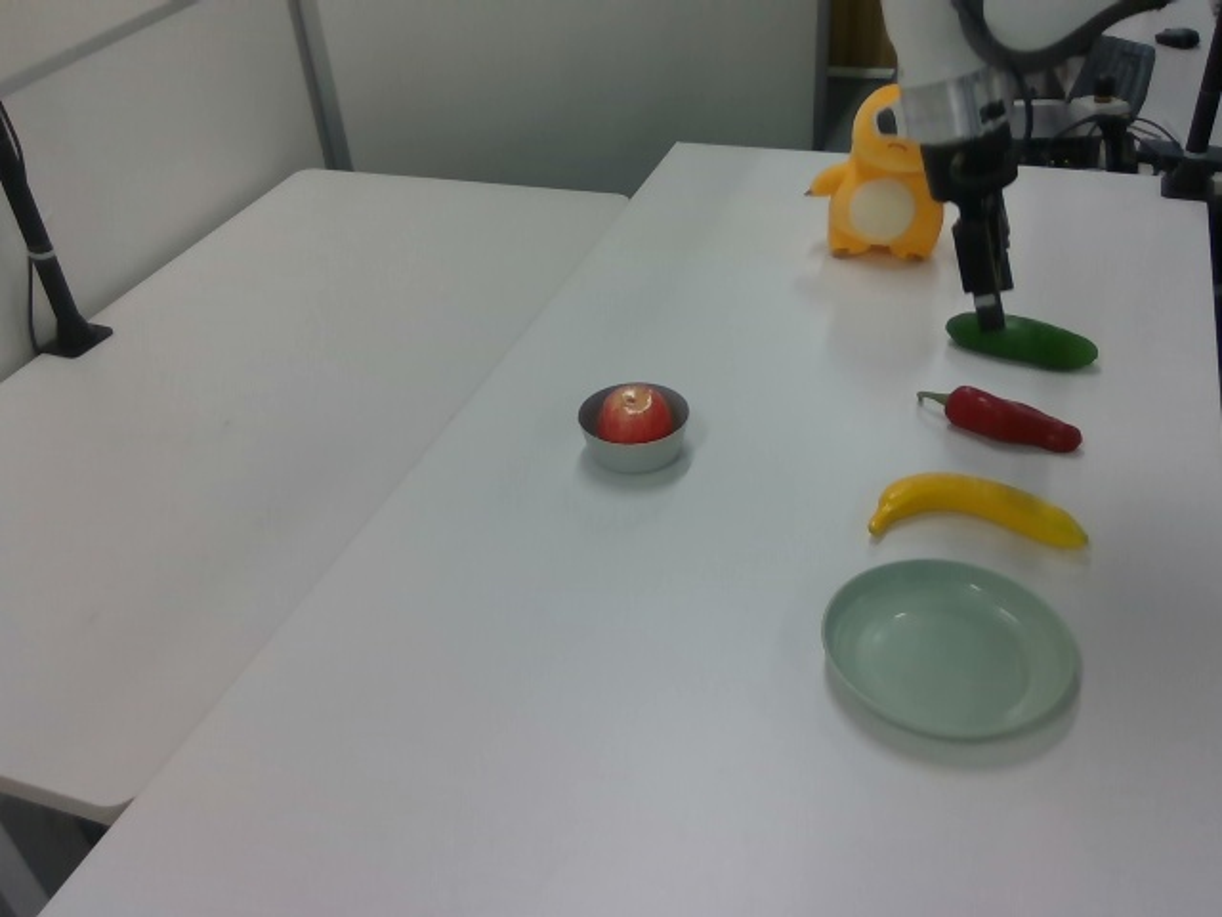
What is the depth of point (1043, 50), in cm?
82.8
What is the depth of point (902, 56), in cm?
96.0
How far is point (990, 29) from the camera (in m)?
0.832
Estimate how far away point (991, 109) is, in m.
0.946
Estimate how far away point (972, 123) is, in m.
0.952
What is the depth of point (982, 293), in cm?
100.1
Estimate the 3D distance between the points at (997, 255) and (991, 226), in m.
0.027
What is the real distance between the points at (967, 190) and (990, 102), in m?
0.073
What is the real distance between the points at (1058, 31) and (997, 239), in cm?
21.6
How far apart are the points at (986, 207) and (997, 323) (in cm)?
10.0
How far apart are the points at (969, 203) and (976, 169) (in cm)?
2.9
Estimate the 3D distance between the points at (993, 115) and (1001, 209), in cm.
9.9
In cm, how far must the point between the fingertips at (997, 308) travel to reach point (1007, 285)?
4.4
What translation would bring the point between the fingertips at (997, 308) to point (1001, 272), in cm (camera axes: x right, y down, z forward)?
1.2, -3.7, 2.6
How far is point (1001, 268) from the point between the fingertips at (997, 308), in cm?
4.9
